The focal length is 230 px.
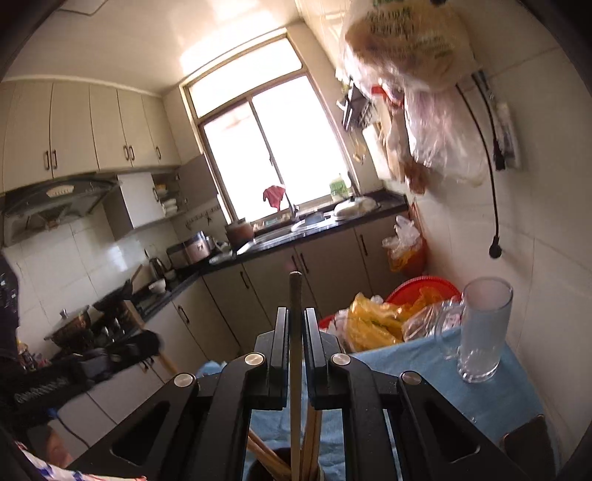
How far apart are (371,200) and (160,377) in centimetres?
160.2

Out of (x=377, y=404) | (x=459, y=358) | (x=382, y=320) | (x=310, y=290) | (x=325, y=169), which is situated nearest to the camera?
(x=377, y=404)

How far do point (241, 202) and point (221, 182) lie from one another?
0.274m

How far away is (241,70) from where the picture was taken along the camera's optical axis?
5.164 ft

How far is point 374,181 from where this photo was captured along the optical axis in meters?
1.559

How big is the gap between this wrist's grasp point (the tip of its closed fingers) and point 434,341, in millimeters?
380

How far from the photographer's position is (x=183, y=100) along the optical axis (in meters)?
1.649

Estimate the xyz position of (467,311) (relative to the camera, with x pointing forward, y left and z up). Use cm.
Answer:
(23.5, -23.8, -7.6)

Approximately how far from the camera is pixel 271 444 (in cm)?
27.6

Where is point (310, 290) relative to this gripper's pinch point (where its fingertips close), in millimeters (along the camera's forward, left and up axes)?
(1307, -119, -186)

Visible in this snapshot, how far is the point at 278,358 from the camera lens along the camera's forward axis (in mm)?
81

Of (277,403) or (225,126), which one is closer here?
(277,403)

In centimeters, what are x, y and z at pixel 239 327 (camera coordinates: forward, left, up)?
(166.6, 40.6, -55.2)

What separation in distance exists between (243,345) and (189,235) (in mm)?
1179

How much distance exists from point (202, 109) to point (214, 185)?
0.821 metres

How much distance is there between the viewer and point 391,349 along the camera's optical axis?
1.294ft

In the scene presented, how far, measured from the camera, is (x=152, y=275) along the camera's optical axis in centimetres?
166.2

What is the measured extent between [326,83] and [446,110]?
1535 mm

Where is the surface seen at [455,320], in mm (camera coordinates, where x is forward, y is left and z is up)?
(520, -477, -190)

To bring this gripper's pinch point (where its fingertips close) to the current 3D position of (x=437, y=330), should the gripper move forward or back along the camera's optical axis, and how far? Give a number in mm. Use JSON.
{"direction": "forward", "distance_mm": 153}

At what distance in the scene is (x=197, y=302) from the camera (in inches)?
56.46

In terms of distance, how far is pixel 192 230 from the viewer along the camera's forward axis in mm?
2068

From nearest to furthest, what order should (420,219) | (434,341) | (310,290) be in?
1. (434,341)
2. (420,219)
3. (310,290)

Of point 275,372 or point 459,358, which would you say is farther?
point 459,358

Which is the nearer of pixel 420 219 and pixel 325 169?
pixel 420 219

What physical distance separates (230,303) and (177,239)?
1.029m

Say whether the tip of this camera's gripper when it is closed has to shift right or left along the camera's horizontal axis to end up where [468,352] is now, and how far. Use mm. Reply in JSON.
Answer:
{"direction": "right", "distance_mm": 266}
